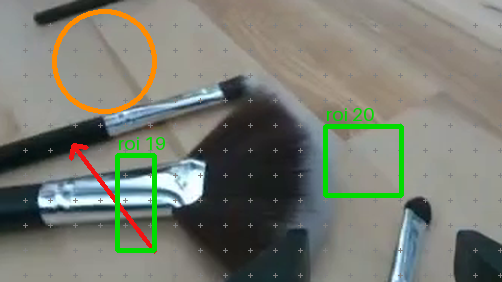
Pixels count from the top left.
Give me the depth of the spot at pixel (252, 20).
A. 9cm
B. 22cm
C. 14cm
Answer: B. 22cm
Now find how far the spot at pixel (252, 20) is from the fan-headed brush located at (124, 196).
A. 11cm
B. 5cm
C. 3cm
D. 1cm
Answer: A. 11cm
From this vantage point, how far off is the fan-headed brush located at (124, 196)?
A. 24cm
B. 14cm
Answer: B. 14cm
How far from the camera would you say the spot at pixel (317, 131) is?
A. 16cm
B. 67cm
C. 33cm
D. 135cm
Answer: A. 16cm
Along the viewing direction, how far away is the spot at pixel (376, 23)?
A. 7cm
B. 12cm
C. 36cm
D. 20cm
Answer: D. 20cm
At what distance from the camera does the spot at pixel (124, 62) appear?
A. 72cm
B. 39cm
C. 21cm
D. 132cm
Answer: C. 21cm
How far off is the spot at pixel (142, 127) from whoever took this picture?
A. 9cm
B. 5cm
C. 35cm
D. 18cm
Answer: D. 18cm
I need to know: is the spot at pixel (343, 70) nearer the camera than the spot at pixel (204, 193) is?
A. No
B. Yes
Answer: A. No
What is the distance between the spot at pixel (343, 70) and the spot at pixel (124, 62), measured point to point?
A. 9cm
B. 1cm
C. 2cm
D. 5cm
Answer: A. 9cm
